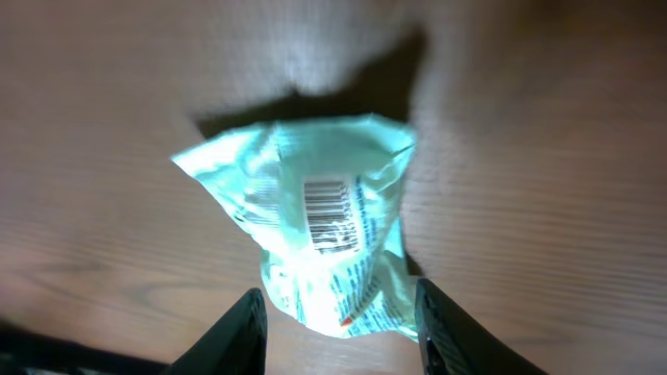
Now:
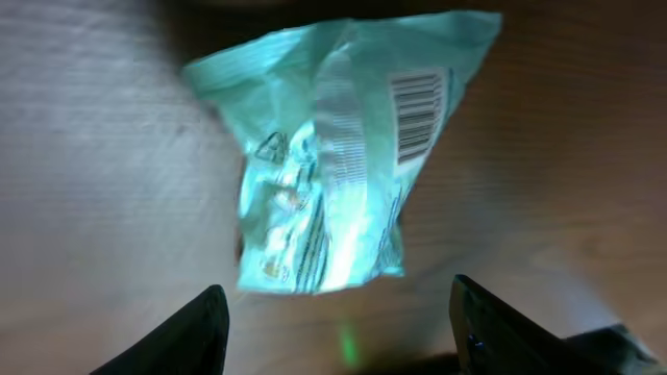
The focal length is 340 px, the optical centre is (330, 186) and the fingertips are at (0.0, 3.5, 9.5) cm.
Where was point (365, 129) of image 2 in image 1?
[283, 222]
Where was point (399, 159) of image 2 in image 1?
[319, 250]
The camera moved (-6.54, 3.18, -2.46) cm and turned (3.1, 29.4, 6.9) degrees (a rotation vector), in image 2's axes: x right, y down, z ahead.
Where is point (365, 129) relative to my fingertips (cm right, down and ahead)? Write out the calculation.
Match in image 1: (283, 222)
Lens distortion: small
Corrected for the turn = (283, 222) rotated by (-3.1, -29.4, -6.9) degrees = (78, 271)
Parallax in x = 78 − 365 = -287 px
Pixels from centre = 78 − 330 = -252 px
Depth = (focal length × move right − pixels from centre × move ahead) ÷ parallax = (340 × (-6.54) − (-252) × (-2.46)) ÷ (-287) = (-2223.6 − 619.92) ÷ (-287) = -2843.52 ÷ (-287) = 9.9 cm
Right of the camera = (x − centre x) × depth ÷ focal length = (365 − 330) × 9.9 ÷ 340 = 1.0 cm
Down from the camera = (y − centre y) × depth ÷ focal length = (129 − 186) × 9.9 ÷ 340 = -1.7 cm
From the fingertips = (right, down, depth) − fingertips = (1.0, -1.7, 9.9) − (0.0, 3.5, 9.5) = (1.0, -5.2, 0.4) cm
If I closed now, would that point be between the fingertips? no
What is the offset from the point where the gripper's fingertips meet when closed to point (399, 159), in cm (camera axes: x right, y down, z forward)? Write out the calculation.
Match in image 1: (319, 250)
Lens distortion: small
Corrected for the turn = (319, 250) rotated by (-3.1, -29.4, -6.9) degrees = (134, 295)
Parallax in x = 134 − 399 = -265 px
Pixels from centre = 134 − 330 = -196 px
Depth = (focal length × move right − pixels from centre × move ahead) ÷ parallax = (340 × (-6.54) − (-196) × (-2.46)) ÷ (-265) = (-2223.6 − 482.16) ÷ (-265) = -2705.76 ÷ (-265) = 10.2 cm
Right of the camera = (x − centre x) × depth ÷ focal length = (399 − 330) × 10.2 ÷ 340 = 2.1 cm
Down from the camera = (y − centre y) × depth ÷ focal length = (159 − 186) × 10.2 ÷ 340 = -0.8 cm
From the fingertips = (right, down, depth) − fingertips = (2.1, -0.8, 10.2) − (0.0, 3.5, 9.5) = (2.1, -4.3, 0.7) cm
If I closed now, would that point be between the fingertips? no
